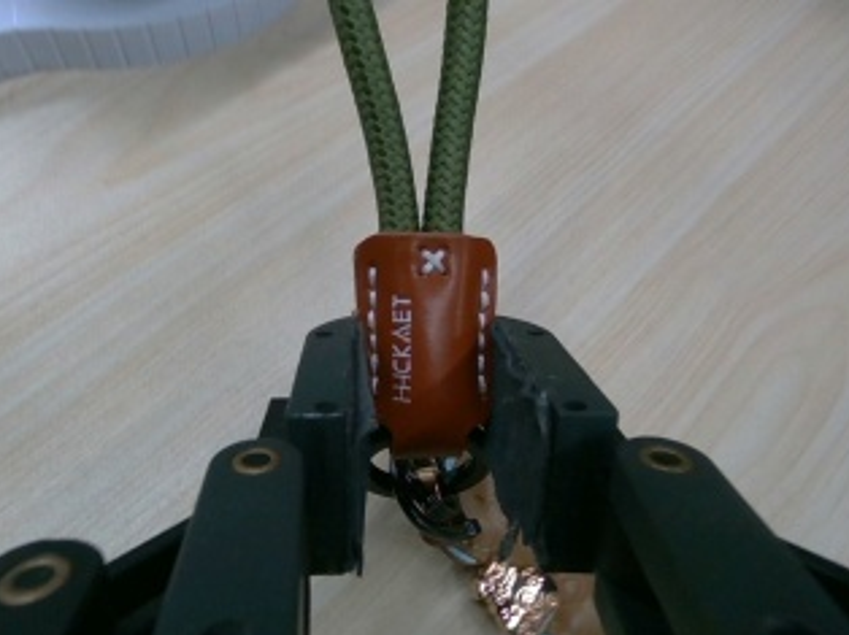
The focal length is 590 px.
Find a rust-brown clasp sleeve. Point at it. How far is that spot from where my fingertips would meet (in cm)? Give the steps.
Where the fingertips would meet: at (428, 363), depth ~ 11.4 cm
Rust-brown clasp sleeve: at (423, 274), depth ~ 9.1 cm
Forward = object depth - fingertip depth = 9.1 - 11.4 = -2.3 cm
Right of the fingertips ~ -0.3 cm
Down from the fingertips ~ -1.5 cm
Distance = sqrt(forward**2 + right**2 + down**2) = sqrt((-2.3)**2 + (-0.3)**2 + (-1.5)**2) = 2.8 cm
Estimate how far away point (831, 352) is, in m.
0.16
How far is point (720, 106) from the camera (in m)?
0.20
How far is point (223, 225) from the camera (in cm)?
17.1
